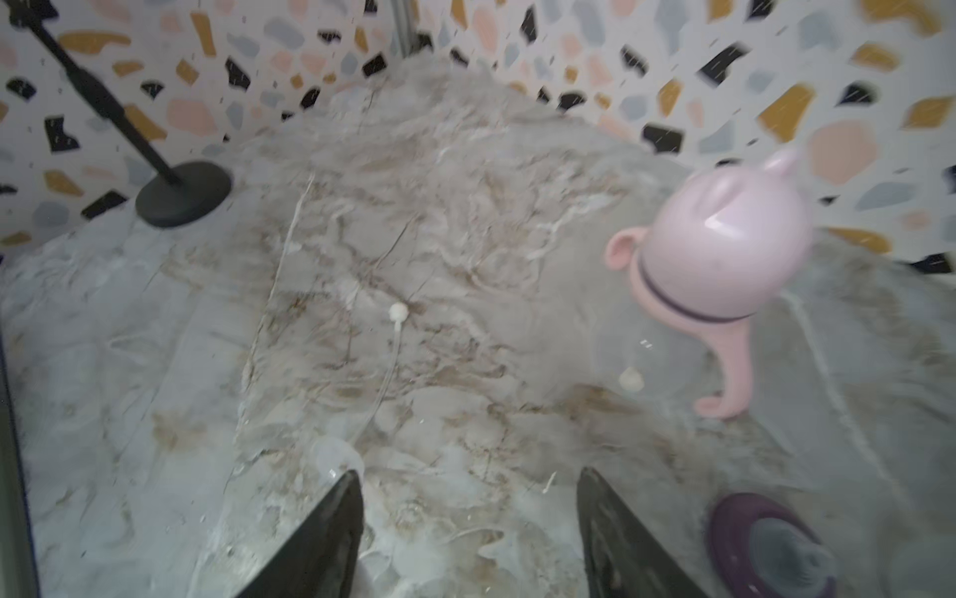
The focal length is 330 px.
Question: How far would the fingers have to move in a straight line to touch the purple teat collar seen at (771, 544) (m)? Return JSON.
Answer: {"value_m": 0.243}

